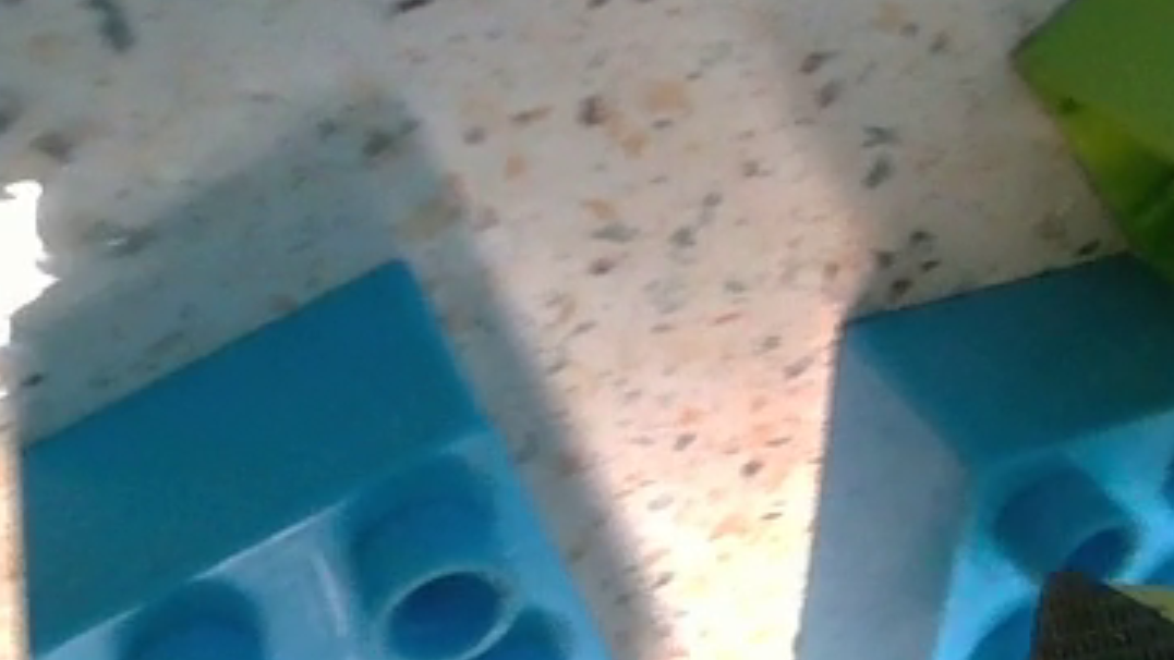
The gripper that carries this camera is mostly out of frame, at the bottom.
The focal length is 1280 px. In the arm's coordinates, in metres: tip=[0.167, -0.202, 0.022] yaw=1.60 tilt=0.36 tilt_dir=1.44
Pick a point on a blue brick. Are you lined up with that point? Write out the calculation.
Blue brick: at (305, 606)
Where the gripper would land: (471, 645)
Gap right in the picture ≈ -0.013 m
Gap up in the picture ≈ 0.012 m
Picture right, in the arm's axes = (cos(yaw), sin(yaw)) = (cos(1.60), sin(1.60)) = (-0.029, 1.000)
Picture up, in the arm's axes = (-sin(yaw), cos(yaw)) = (-1.000, -0.029)
Move = gap right * picture right + gap up * picture up = -0.013 * (-0.029, 1.000) + 0.012 * (-1.000, -0.029) = (-0.012, -0.013) m
New position = tip + move = (0.167, -0.202) + (-0.012, -0.013) = (0.155, -0.215) m
Distance to move = sqrt((-0.012)^2 + (-0.013)^2) = 0.018 m
Lined up (within 0.02 m)? 0.018 < 0.02, so yes
